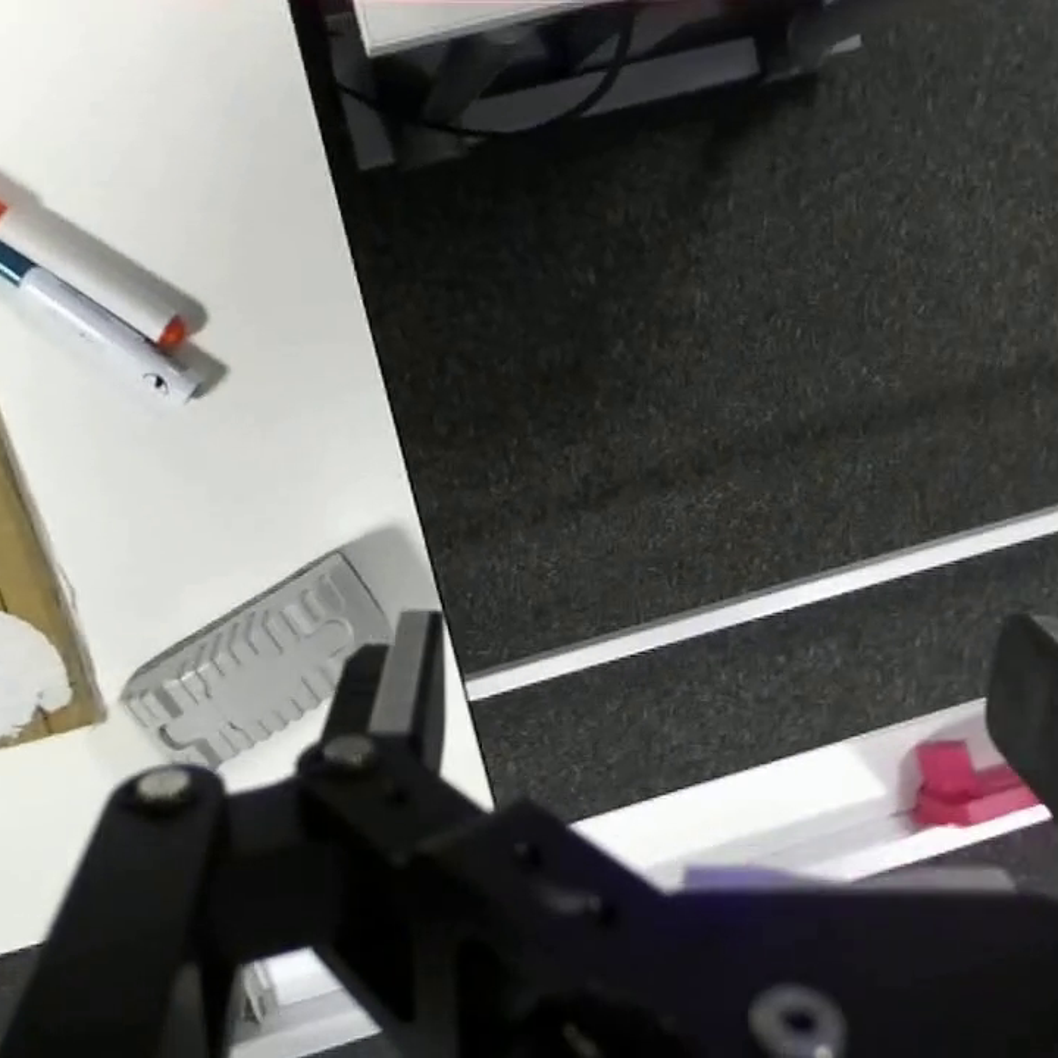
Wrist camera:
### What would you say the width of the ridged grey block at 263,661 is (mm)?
66 millimetres.

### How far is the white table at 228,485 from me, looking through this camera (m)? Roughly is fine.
0.54 metres.

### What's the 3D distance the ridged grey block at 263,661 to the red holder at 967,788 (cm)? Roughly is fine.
49 centimetres.

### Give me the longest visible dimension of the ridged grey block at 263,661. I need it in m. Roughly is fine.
0.13 metres.

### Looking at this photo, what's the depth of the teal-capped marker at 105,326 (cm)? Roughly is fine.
49 centimetres.

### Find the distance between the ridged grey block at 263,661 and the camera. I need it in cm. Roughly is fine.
51 centimetres.

